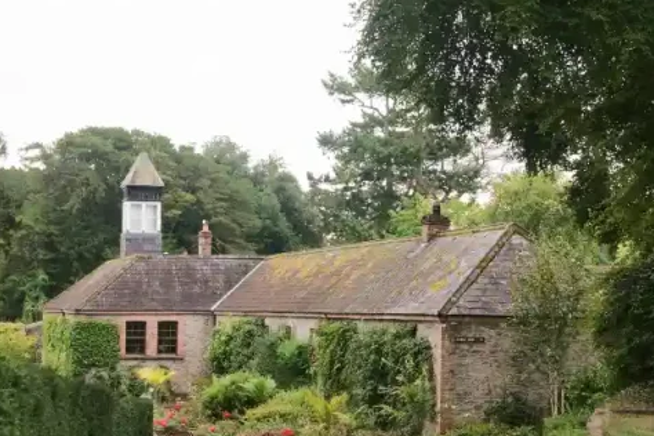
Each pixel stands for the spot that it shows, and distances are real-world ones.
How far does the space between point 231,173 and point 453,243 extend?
45.9 m

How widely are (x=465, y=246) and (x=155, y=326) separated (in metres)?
15.6

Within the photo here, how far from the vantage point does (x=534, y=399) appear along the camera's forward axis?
2774cm

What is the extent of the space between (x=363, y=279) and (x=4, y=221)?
1320cm

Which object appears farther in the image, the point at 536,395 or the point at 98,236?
the point at 98,236

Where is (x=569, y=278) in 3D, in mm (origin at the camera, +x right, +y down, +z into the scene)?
(6384, 1588, 26841)

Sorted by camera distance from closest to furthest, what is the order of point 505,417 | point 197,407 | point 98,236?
point 505,417 < point 197,407 < point 98,236

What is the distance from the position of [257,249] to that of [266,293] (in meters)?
31.1

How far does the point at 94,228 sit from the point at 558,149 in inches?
1904

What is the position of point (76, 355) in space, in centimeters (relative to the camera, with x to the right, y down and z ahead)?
(-990, 543, 4021)

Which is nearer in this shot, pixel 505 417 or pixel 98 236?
pixel 505 417

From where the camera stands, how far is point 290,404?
29.5m

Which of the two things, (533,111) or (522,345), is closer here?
(533,111)

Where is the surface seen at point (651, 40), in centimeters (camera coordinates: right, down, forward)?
(449, -245, 1416)

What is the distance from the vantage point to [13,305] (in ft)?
205

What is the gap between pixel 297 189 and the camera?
255ft

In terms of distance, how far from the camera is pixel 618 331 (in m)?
21.6

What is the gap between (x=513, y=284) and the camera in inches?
1092

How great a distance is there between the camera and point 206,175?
6956 centimetres

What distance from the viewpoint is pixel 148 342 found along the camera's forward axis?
1626 inches

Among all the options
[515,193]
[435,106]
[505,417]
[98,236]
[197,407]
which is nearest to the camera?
[435,106]

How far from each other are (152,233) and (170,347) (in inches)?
510

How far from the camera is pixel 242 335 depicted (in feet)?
123
